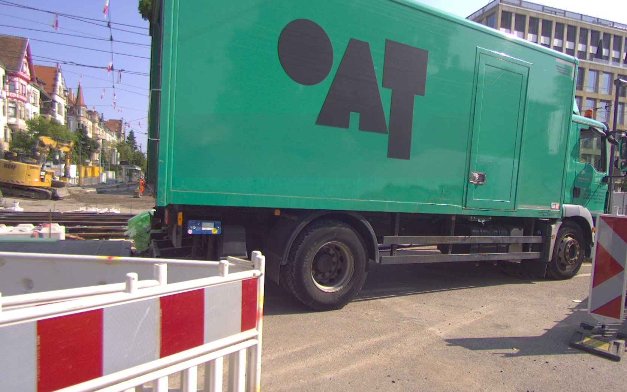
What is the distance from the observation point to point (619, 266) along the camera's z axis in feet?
12.6

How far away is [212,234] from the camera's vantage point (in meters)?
3.99

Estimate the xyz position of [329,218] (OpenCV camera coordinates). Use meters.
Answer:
(0.19, 0.26, 4.48)

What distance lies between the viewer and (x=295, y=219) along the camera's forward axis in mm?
4102

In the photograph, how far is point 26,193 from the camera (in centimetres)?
2596

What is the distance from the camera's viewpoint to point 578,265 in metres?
4.11

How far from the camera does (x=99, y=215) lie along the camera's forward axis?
12903mm

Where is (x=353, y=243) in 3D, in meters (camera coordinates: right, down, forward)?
(0.47, 0.55, 4.44)

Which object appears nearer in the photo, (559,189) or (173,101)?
(173,101)

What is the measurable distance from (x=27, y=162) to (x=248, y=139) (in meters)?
27.8

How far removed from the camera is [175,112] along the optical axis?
3445 millimetres

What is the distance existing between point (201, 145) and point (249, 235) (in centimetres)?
155

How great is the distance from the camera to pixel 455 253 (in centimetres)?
530

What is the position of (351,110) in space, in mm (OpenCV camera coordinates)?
(442, -942, 4280)

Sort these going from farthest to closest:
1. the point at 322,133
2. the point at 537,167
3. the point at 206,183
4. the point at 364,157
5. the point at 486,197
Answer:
1. the point at 537,167
2. the point at 486,197
3. the point at 364,157
4. the point at 322,133
5. the point at 206,183

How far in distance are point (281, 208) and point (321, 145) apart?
34.4 inches

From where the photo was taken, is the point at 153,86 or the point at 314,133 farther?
the point at 314,133

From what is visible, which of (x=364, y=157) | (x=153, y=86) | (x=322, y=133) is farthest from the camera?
(x=364, y=157)

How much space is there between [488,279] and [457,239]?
134 centimetres

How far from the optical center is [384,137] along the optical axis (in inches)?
175

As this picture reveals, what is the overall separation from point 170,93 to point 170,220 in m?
1.13

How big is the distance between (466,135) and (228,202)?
3373mm

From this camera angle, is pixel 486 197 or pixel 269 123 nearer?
pixel 269 123
